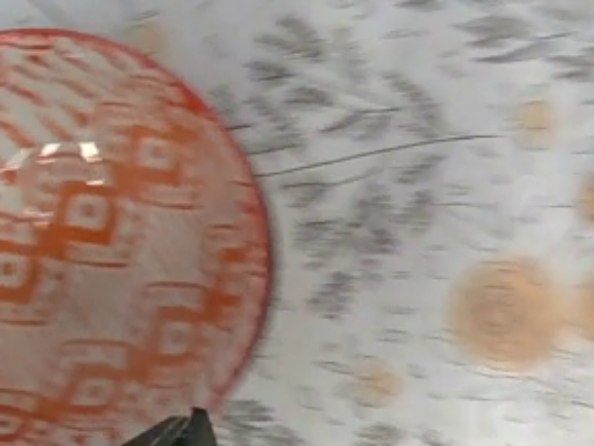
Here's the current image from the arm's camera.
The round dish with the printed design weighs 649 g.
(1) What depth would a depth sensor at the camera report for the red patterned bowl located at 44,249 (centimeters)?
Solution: 29.2
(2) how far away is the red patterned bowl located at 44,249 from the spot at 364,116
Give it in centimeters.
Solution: 11.5
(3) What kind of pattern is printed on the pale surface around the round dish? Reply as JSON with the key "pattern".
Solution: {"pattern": "grey leafy sprigs with peach spots"}
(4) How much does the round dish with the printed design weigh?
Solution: 649 g
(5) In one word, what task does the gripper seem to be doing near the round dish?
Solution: Reaching
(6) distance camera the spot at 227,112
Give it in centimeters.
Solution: 32.0
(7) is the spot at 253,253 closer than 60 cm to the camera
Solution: yes
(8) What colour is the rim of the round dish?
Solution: Red
